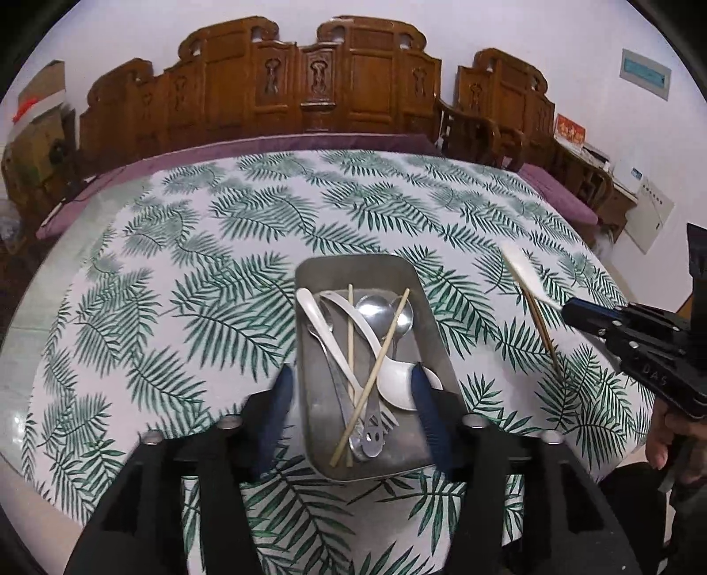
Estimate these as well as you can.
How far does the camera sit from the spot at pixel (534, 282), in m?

Around 0.191 meters

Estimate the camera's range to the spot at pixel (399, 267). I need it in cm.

Around 29.0 centimeters

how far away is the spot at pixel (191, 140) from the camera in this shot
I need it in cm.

Around 101.2 centimeters

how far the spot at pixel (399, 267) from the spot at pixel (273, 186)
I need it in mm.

Around 341 millimeters

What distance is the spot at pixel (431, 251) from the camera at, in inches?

Around 15.1 inches

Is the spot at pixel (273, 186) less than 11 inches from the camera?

No

